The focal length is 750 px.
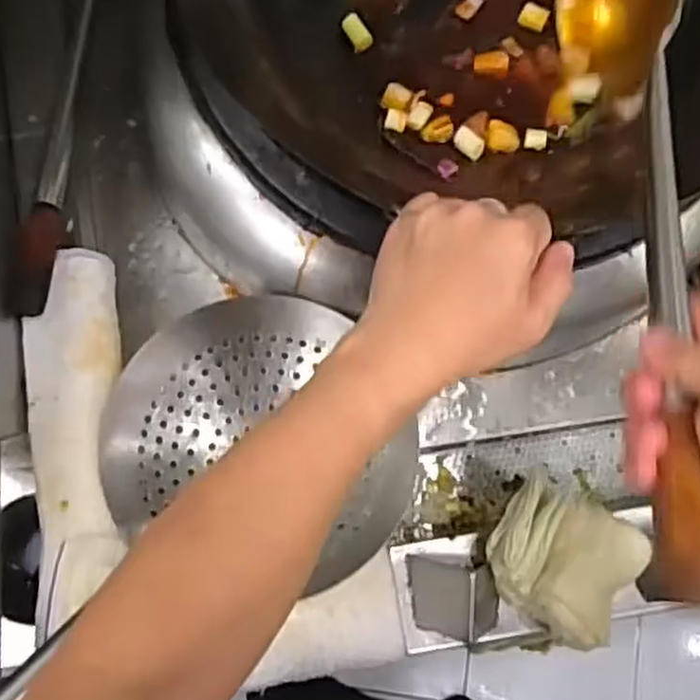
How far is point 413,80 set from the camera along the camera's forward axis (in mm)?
642

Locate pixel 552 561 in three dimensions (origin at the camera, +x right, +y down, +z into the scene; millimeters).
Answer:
(144, 156, 533)

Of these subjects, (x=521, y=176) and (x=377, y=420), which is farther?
(x=521, y=176)

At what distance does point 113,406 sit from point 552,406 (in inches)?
14.41

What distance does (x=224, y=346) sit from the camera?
1.986ft

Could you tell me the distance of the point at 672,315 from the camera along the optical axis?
0.425 metres

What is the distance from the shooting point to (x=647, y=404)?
39.5 cm

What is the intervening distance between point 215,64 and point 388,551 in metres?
0.368

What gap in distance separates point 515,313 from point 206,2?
315 mm

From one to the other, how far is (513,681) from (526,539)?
2.821 feet

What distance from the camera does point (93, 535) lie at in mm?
535

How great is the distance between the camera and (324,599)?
53.6 cm

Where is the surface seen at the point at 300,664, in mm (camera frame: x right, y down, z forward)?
(-38, 234, 526)

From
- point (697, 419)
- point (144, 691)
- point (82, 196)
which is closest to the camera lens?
point (144, 691)

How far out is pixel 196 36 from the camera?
534mm

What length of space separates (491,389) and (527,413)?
0.037 metres

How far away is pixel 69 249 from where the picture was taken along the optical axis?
0.599m

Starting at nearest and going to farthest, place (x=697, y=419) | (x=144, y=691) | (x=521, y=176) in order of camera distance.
(x=144, y=691), (x=697, y=419), (x=521, y=176)

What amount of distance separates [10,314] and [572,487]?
476 mm

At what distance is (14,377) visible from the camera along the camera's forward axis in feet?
1.845

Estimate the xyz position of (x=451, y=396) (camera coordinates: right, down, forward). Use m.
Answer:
(0.084, 0.045, 0.654)

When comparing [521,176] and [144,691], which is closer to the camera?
[144,691]
